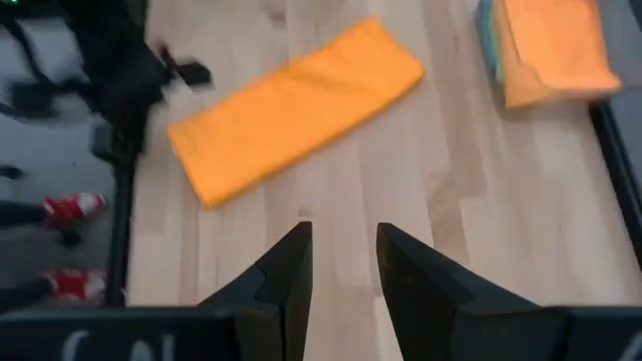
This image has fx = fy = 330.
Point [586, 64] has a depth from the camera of 19.1 in.
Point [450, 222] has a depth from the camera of 18.7 in.
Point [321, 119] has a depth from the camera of 19.9 in.
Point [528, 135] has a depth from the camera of 20.1 in.
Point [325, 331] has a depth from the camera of 17.1 in.
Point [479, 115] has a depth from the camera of 20.4 in.
